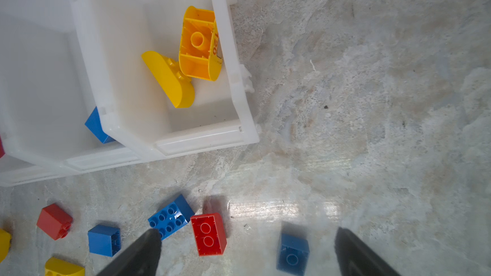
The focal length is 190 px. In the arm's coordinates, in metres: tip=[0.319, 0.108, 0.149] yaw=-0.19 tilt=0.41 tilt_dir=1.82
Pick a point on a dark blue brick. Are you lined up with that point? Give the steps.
Dark blue brick: at (292, 254)
Going straight down, the gripper lands at: (267, 163)
Offset right in the picture ≈ 0.032 m
Offset up in the picture ≈ -0.095 m
Picture right, in the arm's axes = (cos(yaw), sin(yaw)) = (cos(-0.19), sin(-0.19)) = (0.982, -0.189)
Picture up, in the arm's axes = (-sin(yaw), cos(yaw)) = (0.189, 0.982)
Move = offset right × picture right + offset up × picture up = 0.032 × (0.982, -0.189) + (-0.095) × (0.189, 0.982) = (0.013, -0.099) m
New position = tip + move = (0.319, 0.108) + (0.013, -0.099) = (0.332, 0.009) m
Length of the move = √(0.013² + (-0.099)²) = 0.100 m
Lined up (within 0.02 m)? 0.100 ≥ 0.02, so no
